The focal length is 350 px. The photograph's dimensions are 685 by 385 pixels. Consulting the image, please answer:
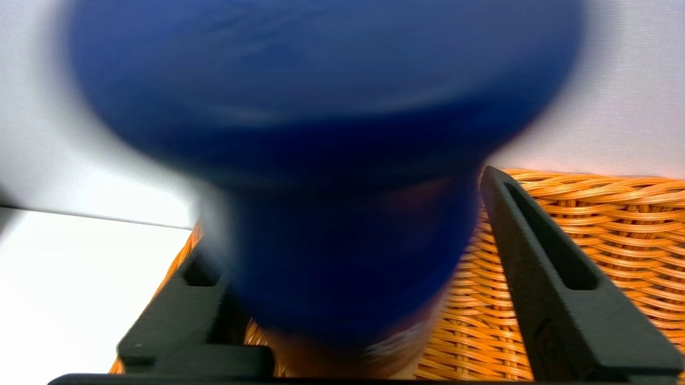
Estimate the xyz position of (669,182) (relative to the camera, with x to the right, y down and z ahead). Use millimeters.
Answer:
(139, -5, 148)

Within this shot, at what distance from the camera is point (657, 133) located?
135mm

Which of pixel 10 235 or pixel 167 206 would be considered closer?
pixel 167 206

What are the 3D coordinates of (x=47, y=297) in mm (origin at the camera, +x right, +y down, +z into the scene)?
(-211, 73, 244)

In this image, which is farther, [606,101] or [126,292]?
[126,292]

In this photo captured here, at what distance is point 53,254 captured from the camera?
268 millimetres

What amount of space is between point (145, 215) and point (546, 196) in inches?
10.58

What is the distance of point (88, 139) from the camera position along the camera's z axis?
0.21 meters

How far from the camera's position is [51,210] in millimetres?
296

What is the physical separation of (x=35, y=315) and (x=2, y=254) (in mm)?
78

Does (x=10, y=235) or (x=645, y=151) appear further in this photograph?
(x=10, y=235)

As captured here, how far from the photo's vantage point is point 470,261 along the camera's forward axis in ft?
0.59

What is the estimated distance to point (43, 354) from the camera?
0.22 m

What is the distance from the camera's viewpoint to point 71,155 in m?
0.23

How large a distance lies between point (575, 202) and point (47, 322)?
0.32 m

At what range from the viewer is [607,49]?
11.8 centimetres

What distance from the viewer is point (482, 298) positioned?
184 mm

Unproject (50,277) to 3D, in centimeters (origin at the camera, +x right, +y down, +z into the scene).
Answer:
(-21.9, 6.2, 25.4)

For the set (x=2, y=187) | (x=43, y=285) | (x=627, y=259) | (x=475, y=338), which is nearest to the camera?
(x=627, y=259)

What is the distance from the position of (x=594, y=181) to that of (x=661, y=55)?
5.7 cm

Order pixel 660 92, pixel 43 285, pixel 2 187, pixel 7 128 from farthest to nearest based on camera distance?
pixel 2 187, pixel 43 285, pixel 7 128, pixel 660 92
